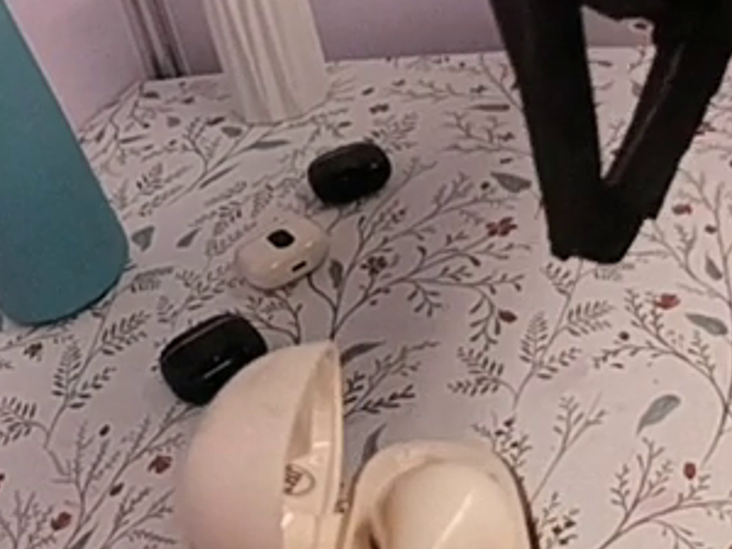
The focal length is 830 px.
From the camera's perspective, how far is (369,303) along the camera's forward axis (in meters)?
0.445

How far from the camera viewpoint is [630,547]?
286 millimetres

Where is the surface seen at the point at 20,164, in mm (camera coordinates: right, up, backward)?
(-199, 61, -449)

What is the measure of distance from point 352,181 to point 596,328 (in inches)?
8.08

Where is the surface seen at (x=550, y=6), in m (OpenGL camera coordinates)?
(0.034, 0.050, -0.148)

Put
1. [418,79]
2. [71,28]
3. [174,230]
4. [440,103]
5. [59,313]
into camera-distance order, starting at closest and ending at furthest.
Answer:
[59,313], [174,230], [440,103], [418,79], [71,28]

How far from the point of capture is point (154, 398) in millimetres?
422

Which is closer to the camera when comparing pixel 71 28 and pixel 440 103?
pixel 440 103

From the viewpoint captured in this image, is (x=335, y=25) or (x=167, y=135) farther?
(x=335, y=25)

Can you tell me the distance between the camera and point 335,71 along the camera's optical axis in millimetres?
724

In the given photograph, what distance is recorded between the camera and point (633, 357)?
0.365 m

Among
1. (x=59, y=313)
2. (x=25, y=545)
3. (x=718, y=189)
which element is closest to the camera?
(x=25, y=545)

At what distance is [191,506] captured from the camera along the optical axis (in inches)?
3.02

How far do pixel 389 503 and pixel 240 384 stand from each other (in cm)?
2.1

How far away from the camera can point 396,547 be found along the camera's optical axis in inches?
3.05

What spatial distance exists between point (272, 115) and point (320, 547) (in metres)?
0.604

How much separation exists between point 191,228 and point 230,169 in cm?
7.7

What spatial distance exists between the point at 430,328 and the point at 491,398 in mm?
63

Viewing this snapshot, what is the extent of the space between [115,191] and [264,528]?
598mm

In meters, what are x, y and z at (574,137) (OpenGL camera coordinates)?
(0.038, 0.025, -0.146)

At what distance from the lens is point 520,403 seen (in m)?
0.361

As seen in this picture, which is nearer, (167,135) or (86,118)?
(167,135)

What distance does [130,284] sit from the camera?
1.698ft
